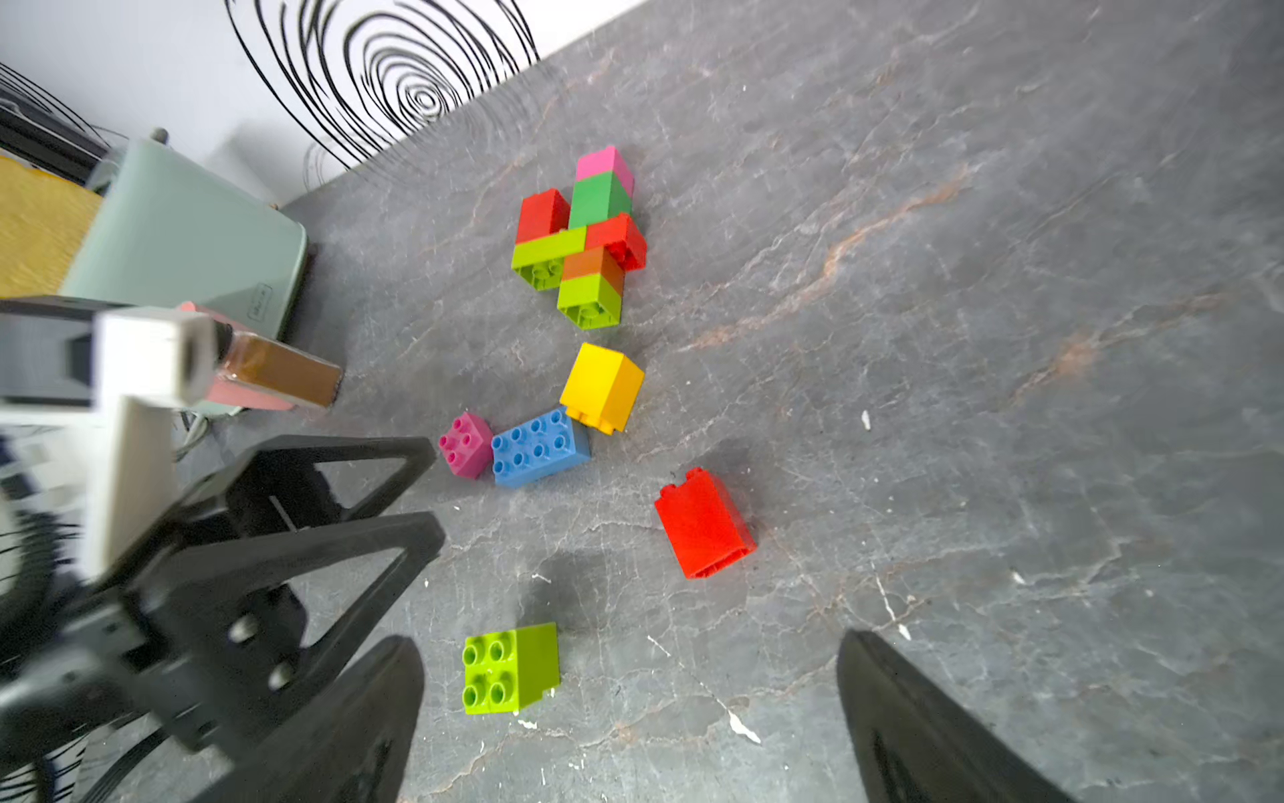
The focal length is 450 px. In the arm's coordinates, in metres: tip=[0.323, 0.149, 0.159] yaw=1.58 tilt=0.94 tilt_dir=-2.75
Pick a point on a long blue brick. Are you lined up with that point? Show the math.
Long blue brick: pixel (542, 447)
Going straight down, the gripper lands at: (770, 620)
Offset right in the picture ≈ -0.128 m
Offset up in the picture ≈ 0.091 m
Picture right, in the arm's axes = (cos(yaw), sin(yaw)) = (cos(1.58), sin(1.58)) = (-0.009, 1.000)
Picture up, in the arm's axes = (-sin(yaw), cos(yaw)) = (-1.000, -0.009)
Move = offset right × picture right + offset up × picture up = -0.128 × (-0.009, 1.000) + 0.091 × (-1.000, -0.009) = (-0.090, -0.129) m
Goal = tip + move = (0.323, 0.149) + (-0.090, -0.129) = (0.233, 0.020) m
Distance to move = √((-0.090)² + (-0.129)²) = 0.157 m
Lined up (within 0.02 m)? 0.157 ≥ 0.02, so no
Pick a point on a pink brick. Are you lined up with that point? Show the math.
Pink brick: pixel (604, 160)
Going straight down, the gripper lands at: (770, 620)
Offset right in the picture ≈ -0.078 m
Offset up in the picture ≈ 0.279 m
Picture right, in the arm's axes = (cos(yaw), sin(yaw)) = (cos(1.58), sin(1.58)) = (-0.009, 1.000)
Picture up, in the arm's axes = (-sin(yaw), cos(yaw)) = (-1.000, -0.009)
Move = offset right × picture right + offset up × picture up = -0.078 × (-0.009, 1.000) + 0.279 × (-1.000, -0.009) = (-0.278, -0.081) m
Goal = tip + move = (0.323, 0.149) + (-0.278, -0.081) = (0.045, 0.068) m
Distance to move = √((-0.278)² + (-0.081)²) = 0.290 m
Lined up (within 0.02 m)? 0.290 ≥ 0.02, so no
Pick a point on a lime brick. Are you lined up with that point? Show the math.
Lime brick: pixel (510, 662)
Going straight down, the gripper lands at: (770, 620)
Offset right in the picture ≈ -0.110 m
Offset up in the picture ≈ -0.018 m
Picture right, in the arm's axes = (cos(yaw), sin(yaw)) = (cos(1.58), sin(1.58)) = (-0.009, 1.000)
Picture up, in the arm's axes = (-sin(yaw), cos(yaw)) = (-1.000, -0.009)
Move = offset right × picture right + offset up × picture up = -0.110 × (-0.009, 1.000) + (-0.018) × (-1.000, -0.009) = (0.019, -0.110) m
Goal = tip + move = (0.323, 0.149) + (0.019, -0.110) = (0.342, 0.039) m
Distance to move = √(0.019² + (-0.110)²) = 0.112 m
Lined up (within 0.02 m)? 0.112 ≥ 0.02, so no
